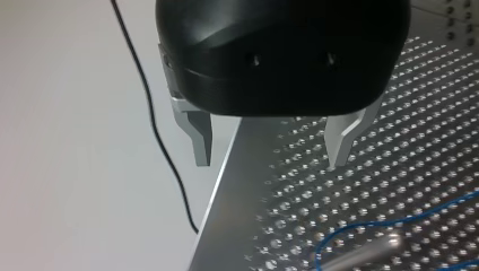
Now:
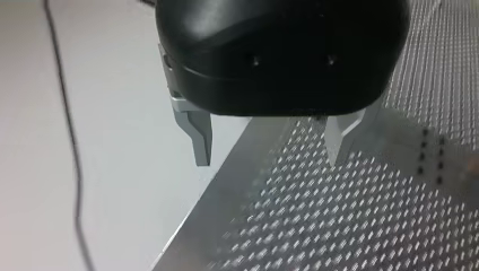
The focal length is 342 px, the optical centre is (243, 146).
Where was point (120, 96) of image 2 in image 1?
[140, 11]
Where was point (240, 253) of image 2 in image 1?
[299, 137]
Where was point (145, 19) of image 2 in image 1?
out of view
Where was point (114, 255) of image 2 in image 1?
[187, 156]
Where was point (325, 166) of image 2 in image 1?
hidden
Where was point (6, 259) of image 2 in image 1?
[91, 176]
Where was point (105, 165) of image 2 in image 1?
[150, 80]
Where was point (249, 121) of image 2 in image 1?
hidden
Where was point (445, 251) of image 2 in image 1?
out of view
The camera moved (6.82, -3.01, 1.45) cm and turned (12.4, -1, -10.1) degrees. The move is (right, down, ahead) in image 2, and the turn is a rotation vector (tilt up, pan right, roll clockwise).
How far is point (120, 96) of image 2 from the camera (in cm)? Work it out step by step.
Match in image 1: (140, 11)
Lens distortion: small
With the camera's turn undone = (140, 11) rotated by (-12.4, 1, 10.1) degrees = (170, 77)
Shift in x = 170 - 120 = 50 px
Pixels from centre = 170 - 243 = -73 px
Depth = (focal length * move right - pixels from centre * move ahead) / shift = (342 * 6.82 - (-73) * 1.45) / 50 = (2332.44 - (-105.85)) / 50 = 2438.29 / 50 = 48.8 cm
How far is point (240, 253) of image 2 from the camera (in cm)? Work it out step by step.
Match in image 1: (299, 137)
Lens distortion: small
With the camera's turn undone = (299, 137) rotated by (-12.4, 1, 10.1) degrees = (300, 222)
Shift in x = 300 - 240 = 60 px
Pixels from centre = 300 - 243 = 57 px
Depth = (focal length * move right - pixels from centre * move ahead) / shift = (342 * 6.82 - 57 * 1.45) / 60 = (2332.44 - 82.65) / 60 = 2249.79 / 60 = 37.5 cm
